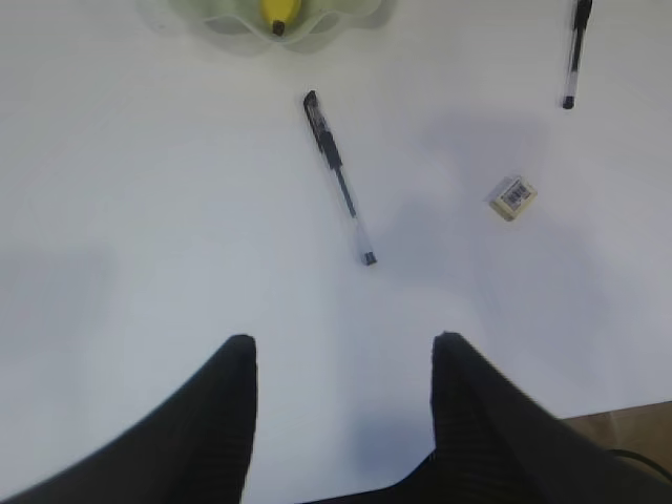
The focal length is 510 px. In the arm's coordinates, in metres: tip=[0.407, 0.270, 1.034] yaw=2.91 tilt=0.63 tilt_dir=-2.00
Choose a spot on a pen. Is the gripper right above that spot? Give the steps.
Pen: pixel (318, 123)
Spot straight below the gripper: (287, 366)
Offset right in the picture ≈ 0.017 m
Offset up in the picture ≈ 0.192 m
Picture right, in the arm's axes = (cos(yaw), sin(yaw)) = (cos(2.91), sin(2.91)) = (-0.973, 0.230)
Picture up, in the arm's axes = (-sin(yaw), cos(yaw)) = (-0.230, -0.973)
Move = offset right × picture right + offset up × picture up = 0.017 × (-0.973, 0.230) + 0.192 × (-0.230, -0.973) = (-0.061, -0.183) m
Goal = tip + move = (0.407, 0.270) + (-0.061, -0.183) = (0.346, 0.087) m
Distance to move = √((-0.061)² + (-0.183)²) = 0.193 m
Lined up (within 0.02 m)? 0.193 ≥ 0.02, so no
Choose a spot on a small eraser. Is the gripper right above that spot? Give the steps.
Small eraser: pixel (515, 198)
Spot straight below the gripper: (287, 366)
Offset right in the picture ≈ 0.177 m
Offset up in the picture ≈ 0.134 m
Picture right, in the arm's axes = (cos(yaw), sin(yaw)) = (cos(2.91), sin(2.91)) = (-0.973, 0.230)
Picture up, in the arm's axes = (-sin(yaw), cos(yaw)) = (-0.230, -0.973)
Move = offset right × picture right + offset up × picture up = 0.177 × (-0.973, 0.230) + 0.134 × (-0.230, -0.973) = (-0.203, -0.090) m
Goal = tip + move = (0.407, 0.270) + (-0.203, -0.090) = (0.204, 0.180) m
Distance to move = √((-0.203)² + (-0.090)²) = 0.222 m
Lined up (within 0.02 m)? 0.222 ≥ 0.02, so no
